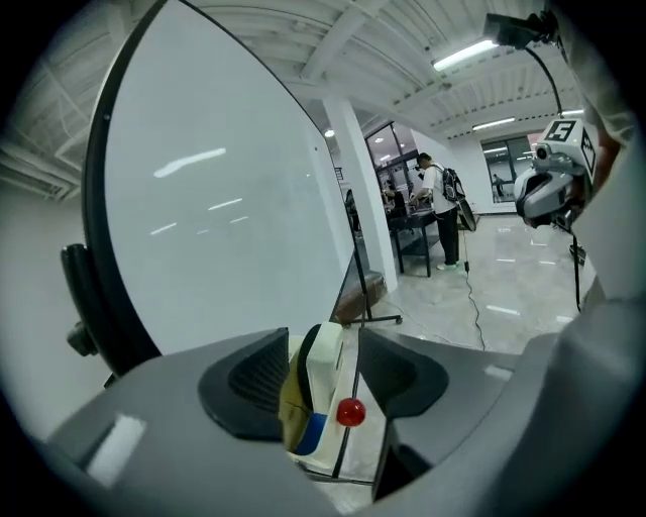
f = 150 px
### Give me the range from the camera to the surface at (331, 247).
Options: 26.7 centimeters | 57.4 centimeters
57.4 centimeters

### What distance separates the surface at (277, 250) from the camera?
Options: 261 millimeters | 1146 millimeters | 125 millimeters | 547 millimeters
261 millimeters

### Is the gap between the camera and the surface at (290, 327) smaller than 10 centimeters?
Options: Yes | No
No

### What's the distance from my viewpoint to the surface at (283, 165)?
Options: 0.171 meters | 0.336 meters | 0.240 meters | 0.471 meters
0.336 meters

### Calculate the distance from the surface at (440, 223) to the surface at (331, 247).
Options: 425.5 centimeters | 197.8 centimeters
197.8 centimeters

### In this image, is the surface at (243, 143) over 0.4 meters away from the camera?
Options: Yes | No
No

